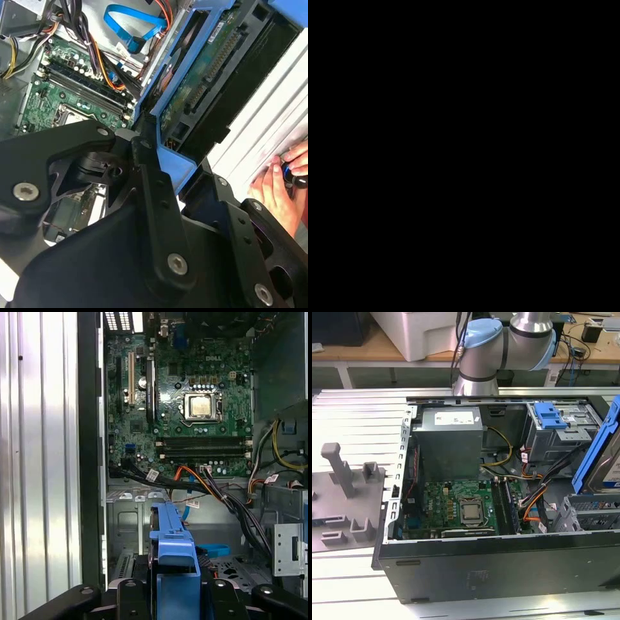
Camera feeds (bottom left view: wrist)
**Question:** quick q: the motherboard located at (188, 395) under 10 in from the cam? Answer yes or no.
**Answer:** no

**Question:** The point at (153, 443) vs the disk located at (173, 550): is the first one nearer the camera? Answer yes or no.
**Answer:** no

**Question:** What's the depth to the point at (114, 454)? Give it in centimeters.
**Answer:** 43.5 cm

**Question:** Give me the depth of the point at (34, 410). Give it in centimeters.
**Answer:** 45.4 cm

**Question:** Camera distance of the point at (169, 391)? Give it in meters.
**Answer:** 0.439 m

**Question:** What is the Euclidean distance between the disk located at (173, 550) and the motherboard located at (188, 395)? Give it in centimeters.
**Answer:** 35.5 cm

